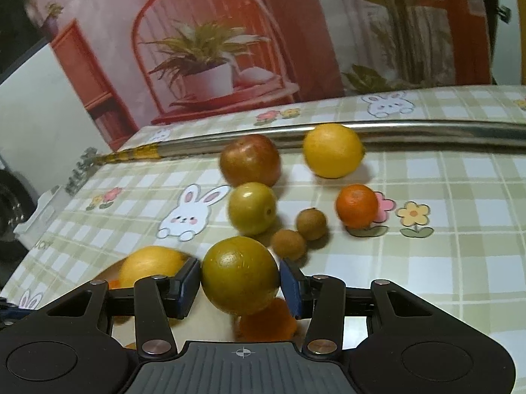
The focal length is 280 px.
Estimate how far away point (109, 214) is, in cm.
41.3
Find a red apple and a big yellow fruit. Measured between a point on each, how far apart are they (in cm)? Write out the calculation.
Red apple: at (252, 158), depth ≈ 28.0 cm
Big yellow fruit: at (333, 150), depth ≈ 25.2 cm
Difference in the image plane ≈ 7.6 cm
Depth difference = 28.0 - 25.2 = 2.8 cm
Distance = √(difference in the image plane² + depth difference²) = √(7.6² + 2.8²) = 8.1 cm
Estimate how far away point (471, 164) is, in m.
0.214
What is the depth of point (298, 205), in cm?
27.6
